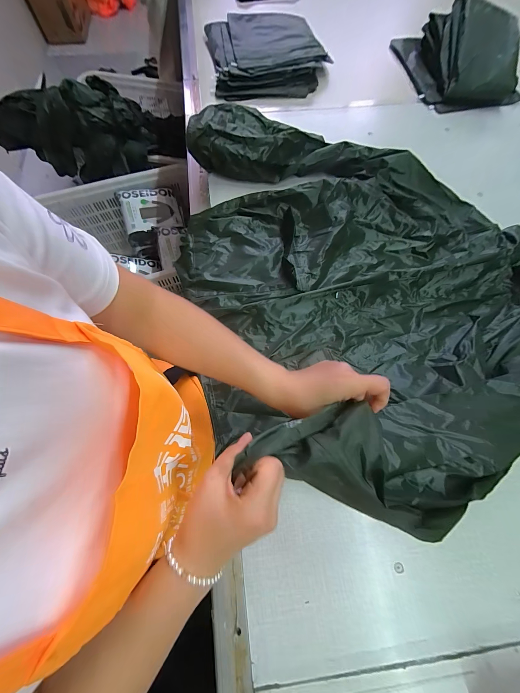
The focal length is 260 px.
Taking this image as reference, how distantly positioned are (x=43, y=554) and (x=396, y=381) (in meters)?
0.51

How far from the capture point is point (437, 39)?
0.84 m

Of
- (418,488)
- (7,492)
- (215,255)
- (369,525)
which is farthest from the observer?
(215,255)

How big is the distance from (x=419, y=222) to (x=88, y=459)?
73.4 centimetres

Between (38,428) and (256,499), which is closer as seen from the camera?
(38,428)

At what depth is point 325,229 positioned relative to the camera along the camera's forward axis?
599 mm

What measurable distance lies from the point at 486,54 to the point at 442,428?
3.593 feet

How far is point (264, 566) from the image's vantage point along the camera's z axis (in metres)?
0.39

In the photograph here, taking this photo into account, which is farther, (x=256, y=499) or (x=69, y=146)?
(x=69, y=146)

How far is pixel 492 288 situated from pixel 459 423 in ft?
1.33

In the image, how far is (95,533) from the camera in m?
0.17

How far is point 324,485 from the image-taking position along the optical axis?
0.23 metres

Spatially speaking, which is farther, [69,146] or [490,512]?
[69,146]

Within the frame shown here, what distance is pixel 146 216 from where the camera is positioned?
4.002 feet

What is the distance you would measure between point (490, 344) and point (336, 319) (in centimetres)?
28.9

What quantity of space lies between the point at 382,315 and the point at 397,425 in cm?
28.0

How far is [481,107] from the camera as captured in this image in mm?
834

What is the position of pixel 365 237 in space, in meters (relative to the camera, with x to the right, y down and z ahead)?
(0.241, -0.248, 0.619)

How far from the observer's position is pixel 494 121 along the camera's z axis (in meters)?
0.83

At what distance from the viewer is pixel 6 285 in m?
0.14

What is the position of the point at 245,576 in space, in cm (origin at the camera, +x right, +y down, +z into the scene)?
(-2.2, 34.9, 38.5)

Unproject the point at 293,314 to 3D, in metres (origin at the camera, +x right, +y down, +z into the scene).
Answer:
(0.066, -0.064, 0.529)

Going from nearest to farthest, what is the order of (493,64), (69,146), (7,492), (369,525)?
(7,492) < (369,525) < (493,64) < (69,146)
